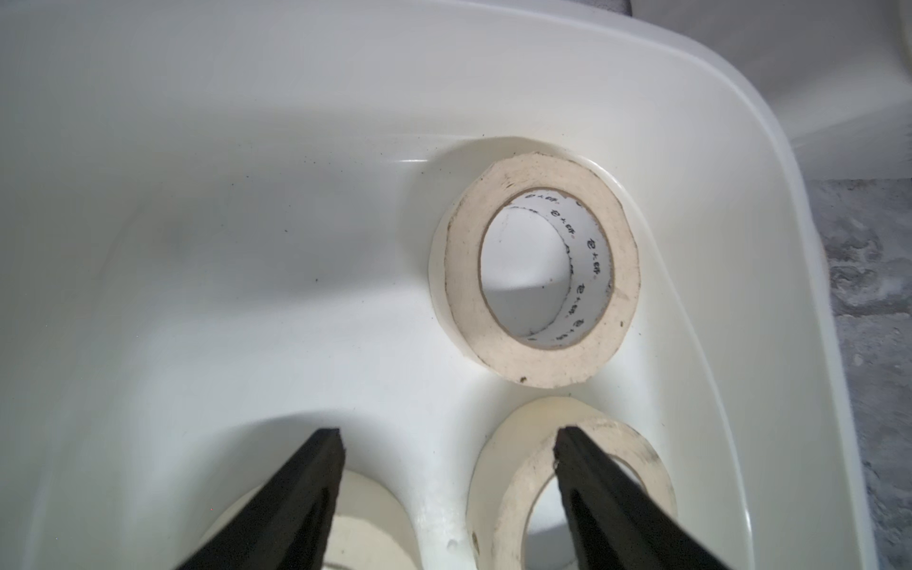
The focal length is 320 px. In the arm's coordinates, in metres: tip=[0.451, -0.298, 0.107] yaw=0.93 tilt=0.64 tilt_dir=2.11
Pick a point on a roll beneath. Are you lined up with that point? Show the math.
Roll beneath: pixel (372, 541)
Going straight down, the gripper lands at: (406, 381)
Error right in the image ≈ -0.019 m
Error up in the image ≈ -0.055 m
Image right, in the arm's axes = (cos(yaw), sin(yaw)) = (cos(0.93), sin(0.93)) = (0.598, 0.802)
Image up, in the arm's axes = (-sin(yaw), cos(yaw)) = (-0.802, 0.598)
Move = error right × image right + error up × image up = -0.019 × (0.598, 0.802) + (-0.055) × (-0.802, 0.598) = (0.033, -0.048) m
New position = tip + move = (0.451, -0.298) + (0.033, -0.048) = (0.484, -0.346) m
Distance to move = √(0.033² + (-0.048)²) = 0.058 m
Lined up (within 0.02 m)? 0.058 ≥ 0.02, so no
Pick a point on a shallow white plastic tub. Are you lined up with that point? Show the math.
Shallow white plastic tub: pixel (242, 153)
Going straight down, the gripper lands at: (406, 381)
Error right in the image ≈ -0.085 m
Error up in the image ≈ 0.109 m
Image right, in the arm's axes = (cos(yaw), sin(yaw)) = (cos(0.93), sin(0.93)) = (0.598, 0.802)
Image up, in the arm's axes = (-sin(yaw), cos(yaw)) = (-0.802, 0.598)
Move = error right × image right + error up × image up = -0.085 × (0.598, 0.802) + 0.109 × (-0.802, 0.598) = (-0.138, -0.003) m
New position = tip + move = (0.451, -0.298) + (-0.138, -0.003) = (0.313, -0.301) m
Distance to move = √((-0.138)² + (-0.003)²) = 0.138 m
Lined up (within 0.02 m)? 0.138 ≥ 0.02, so no
